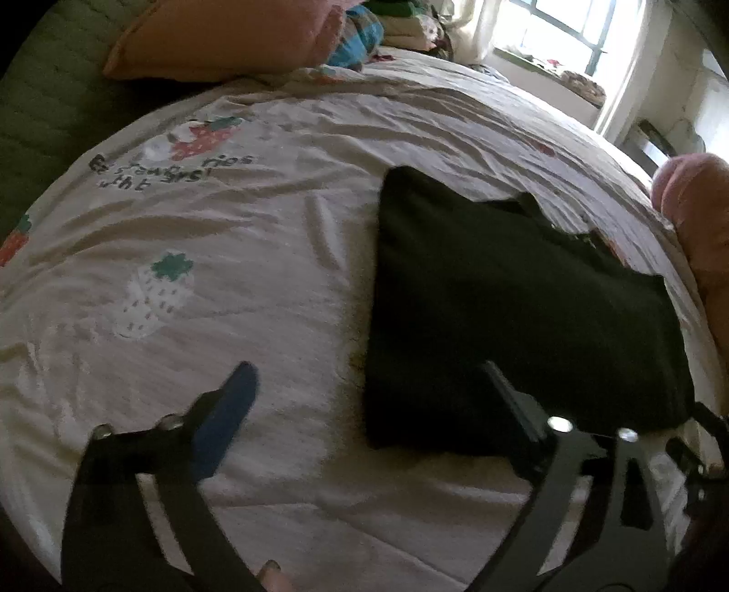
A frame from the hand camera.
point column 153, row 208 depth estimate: 8 inches
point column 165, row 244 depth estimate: 7 inches
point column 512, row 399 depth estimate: 3 inches
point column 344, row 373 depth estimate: 6 inches
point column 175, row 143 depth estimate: 11 inches
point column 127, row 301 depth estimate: 6 inches
